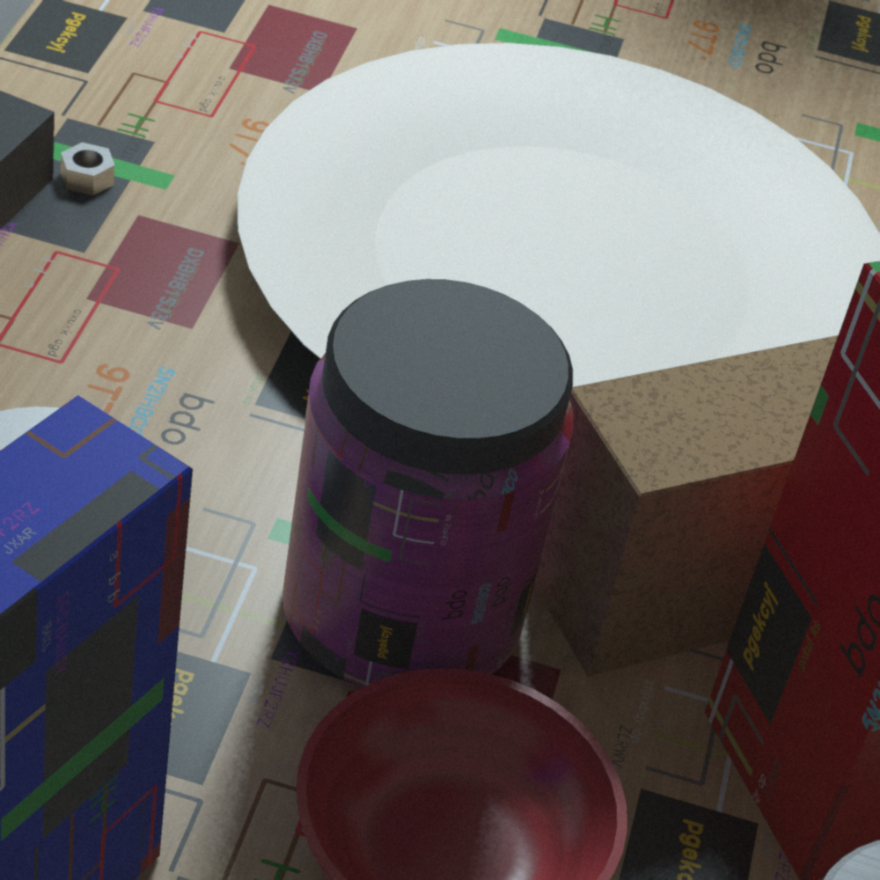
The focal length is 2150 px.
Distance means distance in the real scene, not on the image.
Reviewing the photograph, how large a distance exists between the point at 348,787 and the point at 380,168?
0.319 metres

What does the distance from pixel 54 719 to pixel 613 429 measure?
219 millimetres

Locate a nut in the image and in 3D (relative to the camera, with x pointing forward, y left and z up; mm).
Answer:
(87, 168), at (857, 141, 108)

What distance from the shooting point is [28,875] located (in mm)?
568

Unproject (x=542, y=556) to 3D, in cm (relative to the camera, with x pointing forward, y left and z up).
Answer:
(72.9, -3.5, -4.0)

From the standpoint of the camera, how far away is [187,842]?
645 mm

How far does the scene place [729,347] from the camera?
84.2cm

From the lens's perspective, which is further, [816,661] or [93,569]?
[816,661]

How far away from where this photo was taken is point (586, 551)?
697 millimetres

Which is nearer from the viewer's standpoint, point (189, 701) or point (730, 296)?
point (189, 701)

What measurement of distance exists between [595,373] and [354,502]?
20.3cm

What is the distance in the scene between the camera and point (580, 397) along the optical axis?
26.91 inches

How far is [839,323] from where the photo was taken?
847 millimetres

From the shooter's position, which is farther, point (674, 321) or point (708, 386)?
point (674, 321)

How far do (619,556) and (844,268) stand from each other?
248mm

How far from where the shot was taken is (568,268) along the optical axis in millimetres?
864

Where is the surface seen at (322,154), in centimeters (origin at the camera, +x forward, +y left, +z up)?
(88.1, 4.8, 11.7)

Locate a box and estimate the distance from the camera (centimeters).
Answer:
(672,501), 66.4 centimeters

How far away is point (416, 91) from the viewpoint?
0.921 m
